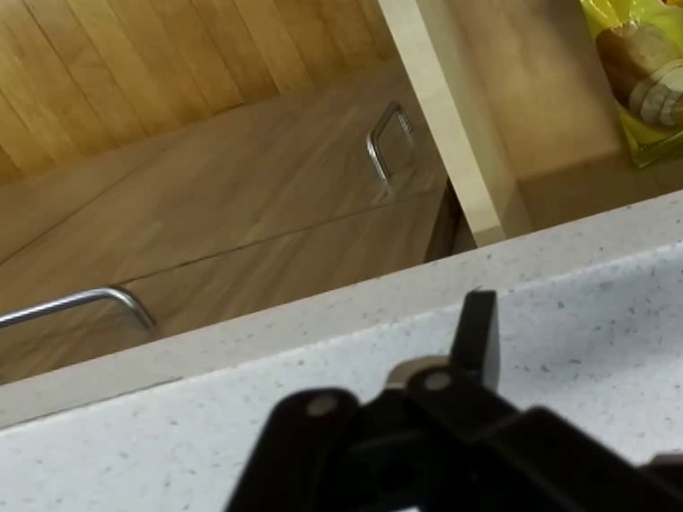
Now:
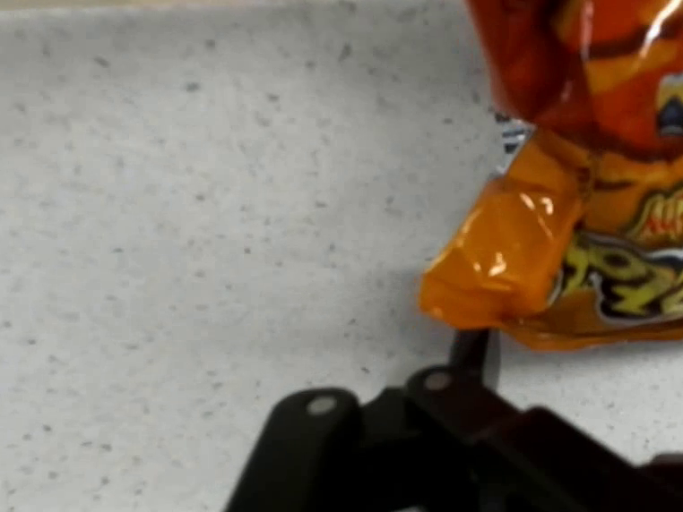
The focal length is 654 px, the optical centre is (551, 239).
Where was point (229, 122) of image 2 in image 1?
out of view
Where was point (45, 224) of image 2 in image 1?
[634, 378]
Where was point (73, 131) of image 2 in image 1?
[661, 317]
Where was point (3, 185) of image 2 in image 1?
[613, 359]
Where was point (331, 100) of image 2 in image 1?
out of view
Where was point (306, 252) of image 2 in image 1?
out of view
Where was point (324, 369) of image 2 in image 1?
out of view
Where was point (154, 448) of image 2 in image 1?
out of view
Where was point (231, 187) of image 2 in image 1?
out of view
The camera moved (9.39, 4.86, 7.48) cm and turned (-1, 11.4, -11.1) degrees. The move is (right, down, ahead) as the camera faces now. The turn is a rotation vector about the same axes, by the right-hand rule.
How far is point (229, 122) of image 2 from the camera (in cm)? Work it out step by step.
In image 1: out of view, so can't triangulate
Depth ≈ 14.8 cm
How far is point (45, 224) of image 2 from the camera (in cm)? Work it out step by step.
In image 1: (634, 378)
Lens distortion: small
Corrected for the turn = (634, 378) rotated by (1, -11.4, 11.1) degrees = (477, 367)
Parallax in x = 477 - 45 = 432 px
Pixels from centre = 477 - 551 = -74 px
Depth = (focal length · move right - pixels from centre · move ahead) / parallax = (654 · 9.39 - (-74) · 7.48) / 432 = (6141.06 - (-553.52)) / 432 = 6694.58 / 432 = 15.5 cm
